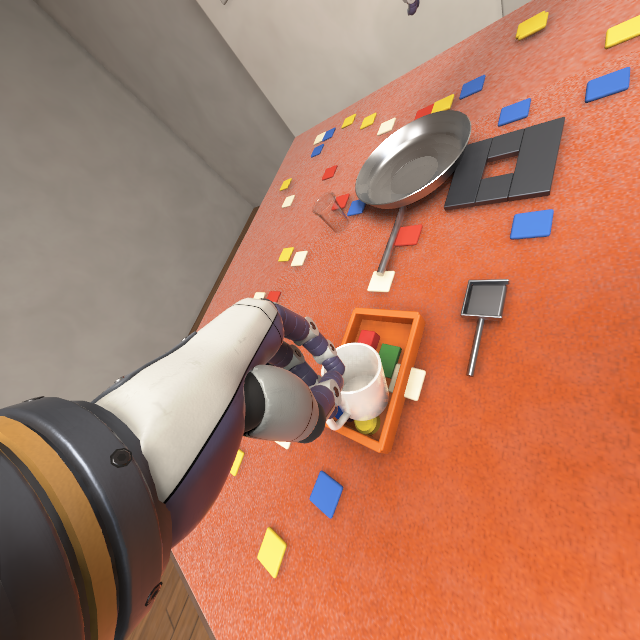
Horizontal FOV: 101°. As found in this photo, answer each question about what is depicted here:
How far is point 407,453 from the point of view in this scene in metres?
0.382

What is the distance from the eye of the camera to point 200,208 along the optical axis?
9.185 feet

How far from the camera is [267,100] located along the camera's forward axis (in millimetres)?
1920

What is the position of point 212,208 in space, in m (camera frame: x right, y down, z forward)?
(-1.193, -1.237, 2.892)

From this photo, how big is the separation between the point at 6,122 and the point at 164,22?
4.272 feet

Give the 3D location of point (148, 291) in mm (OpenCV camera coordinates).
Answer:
(-1656, -275, 2517)

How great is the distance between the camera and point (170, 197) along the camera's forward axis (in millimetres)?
2583

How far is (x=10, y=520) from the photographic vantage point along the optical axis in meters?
0.039

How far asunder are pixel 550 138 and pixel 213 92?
245.6 cm

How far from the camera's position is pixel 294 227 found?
87.1cm

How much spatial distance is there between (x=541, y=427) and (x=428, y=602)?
0.797 ft

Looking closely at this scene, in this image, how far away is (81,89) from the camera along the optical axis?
6.772ft

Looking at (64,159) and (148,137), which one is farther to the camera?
(148,137)

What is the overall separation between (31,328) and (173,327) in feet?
3.245

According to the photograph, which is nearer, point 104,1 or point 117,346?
point 104,1

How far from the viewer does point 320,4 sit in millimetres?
1235

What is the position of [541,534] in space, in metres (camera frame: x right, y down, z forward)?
(0.233, 0.226, 0.274)

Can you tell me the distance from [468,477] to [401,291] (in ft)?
1.026

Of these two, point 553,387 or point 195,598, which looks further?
point 195,598

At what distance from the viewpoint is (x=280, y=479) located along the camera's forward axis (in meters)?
0.491

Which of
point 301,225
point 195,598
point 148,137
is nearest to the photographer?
point 195,598

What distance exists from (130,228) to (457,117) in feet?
9.003

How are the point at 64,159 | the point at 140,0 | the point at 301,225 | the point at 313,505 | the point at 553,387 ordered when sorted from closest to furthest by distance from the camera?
the point at 553,387, the point at 313,505, the point at 301,225, the point at 140,0, the point at 64,159
